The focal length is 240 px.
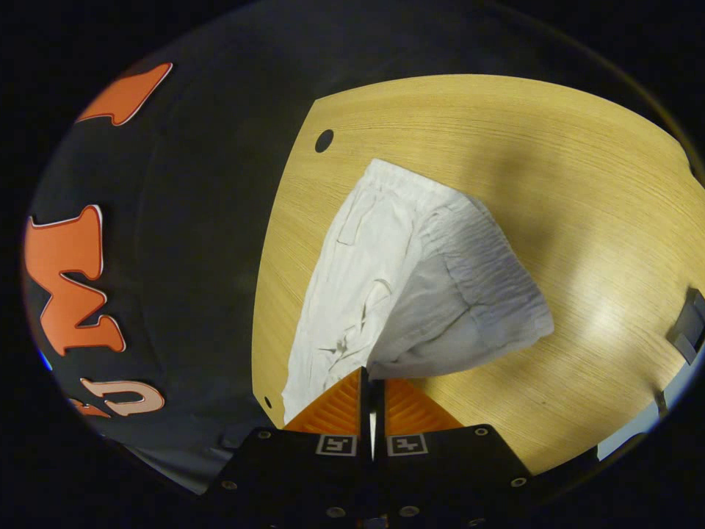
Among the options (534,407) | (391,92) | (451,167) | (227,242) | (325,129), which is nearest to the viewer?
(534,407)

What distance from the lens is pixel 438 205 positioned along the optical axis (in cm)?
20.7

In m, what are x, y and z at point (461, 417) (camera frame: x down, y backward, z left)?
(0.182, -0.176, -0.111)

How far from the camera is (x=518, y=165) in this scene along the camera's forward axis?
0.15 metres

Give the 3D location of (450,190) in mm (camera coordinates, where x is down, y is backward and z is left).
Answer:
(-81, -200, -92)

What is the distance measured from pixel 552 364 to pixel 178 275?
631 millimetres

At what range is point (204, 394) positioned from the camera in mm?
577

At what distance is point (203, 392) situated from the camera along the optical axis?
0.57m

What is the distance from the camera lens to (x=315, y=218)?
38.7 cm

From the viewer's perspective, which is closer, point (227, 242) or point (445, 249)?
point (445, 249)

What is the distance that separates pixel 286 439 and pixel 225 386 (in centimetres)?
83.3

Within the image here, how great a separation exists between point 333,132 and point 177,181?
31.9 centimetres

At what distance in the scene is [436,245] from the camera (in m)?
0.20

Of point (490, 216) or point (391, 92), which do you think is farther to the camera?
point (391, 92)

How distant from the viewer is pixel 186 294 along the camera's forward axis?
17.70 inches

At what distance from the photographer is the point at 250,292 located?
0.59 meters

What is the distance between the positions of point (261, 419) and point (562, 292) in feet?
3.60
